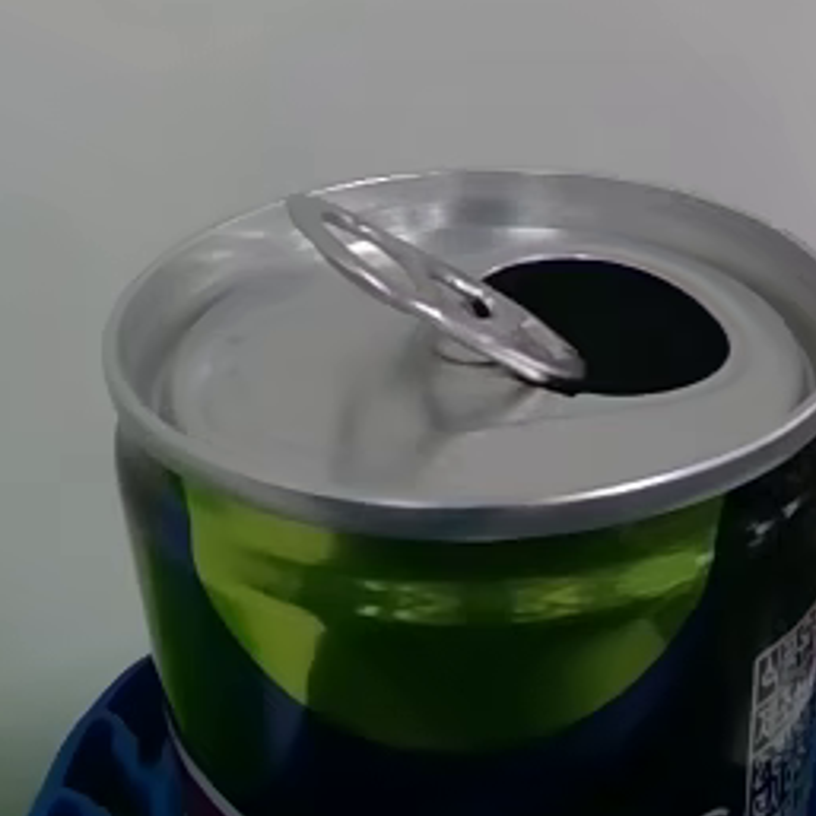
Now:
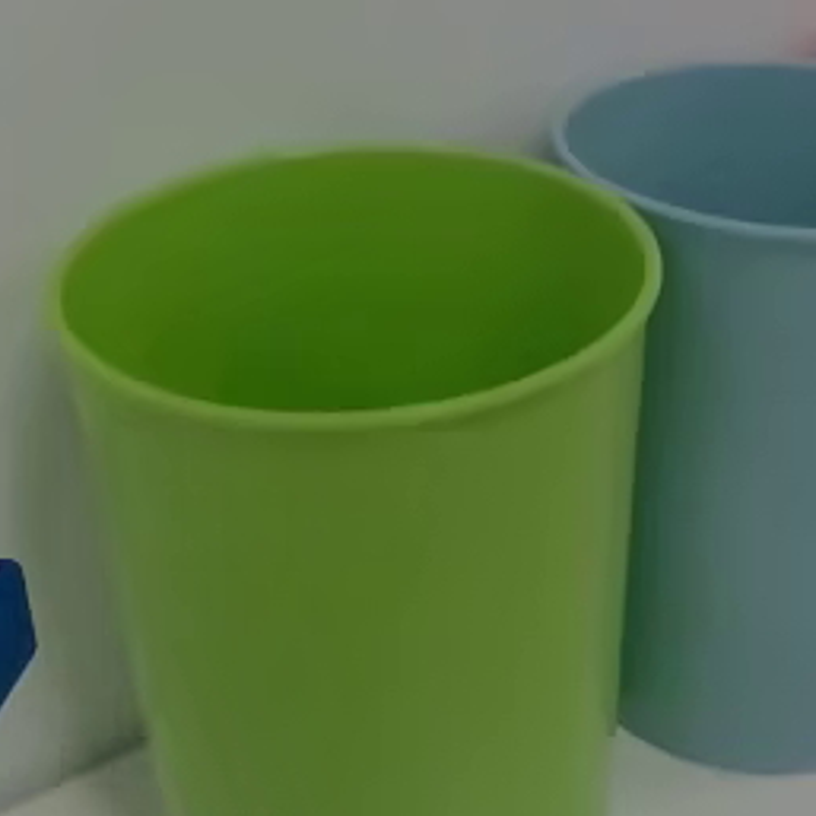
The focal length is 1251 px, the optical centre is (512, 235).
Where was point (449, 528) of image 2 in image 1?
out of view
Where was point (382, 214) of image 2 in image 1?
out of view
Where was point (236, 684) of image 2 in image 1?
out of view
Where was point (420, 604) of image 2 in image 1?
out of view
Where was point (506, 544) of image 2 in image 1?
out of view
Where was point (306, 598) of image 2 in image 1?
out of view
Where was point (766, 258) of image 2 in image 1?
out of view
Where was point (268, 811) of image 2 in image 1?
out of view
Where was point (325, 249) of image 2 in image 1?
out of view
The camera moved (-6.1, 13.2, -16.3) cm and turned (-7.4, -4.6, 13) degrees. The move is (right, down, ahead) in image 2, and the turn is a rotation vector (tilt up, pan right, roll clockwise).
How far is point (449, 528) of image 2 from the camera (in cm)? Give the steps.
In image 1: out of view, so can't triangulate
Depth ≈ 29.7 cm
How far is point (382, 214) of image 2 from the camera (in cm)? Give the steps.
In image 1: out of view, so can't triangulate
Depth ≈ 42.2 cm
